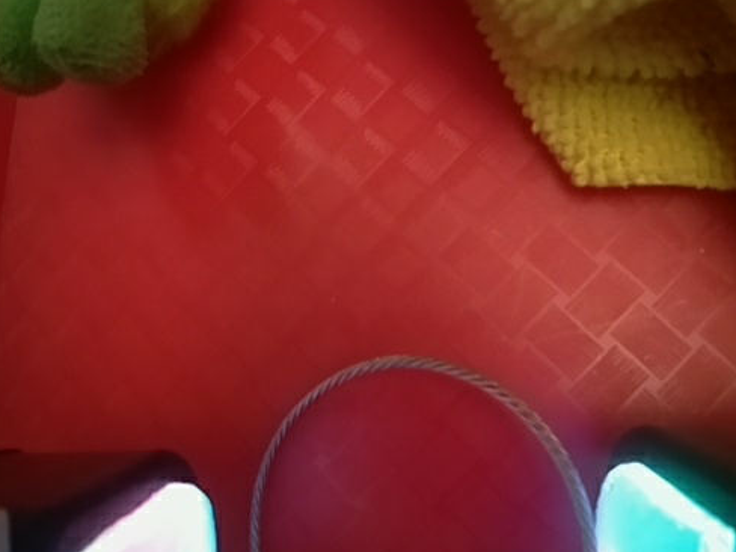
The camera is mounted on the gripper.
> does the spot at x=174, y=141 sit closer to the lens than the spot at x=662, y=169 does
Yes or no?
No.
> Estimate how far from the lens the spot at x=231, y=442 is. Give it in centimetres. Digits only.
8.9
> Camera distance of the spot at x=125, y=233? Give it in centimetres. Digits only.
9.9
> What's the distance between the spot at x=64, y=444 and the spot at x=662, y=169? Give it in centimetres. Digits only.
11.9
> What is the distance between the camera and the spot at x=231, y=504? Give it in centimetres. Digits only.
8.7
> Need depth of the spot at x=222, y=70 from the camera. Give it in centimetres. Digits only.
9.9
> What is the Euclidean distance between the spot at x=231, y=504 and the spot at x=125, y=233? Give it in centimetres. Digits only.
5.6
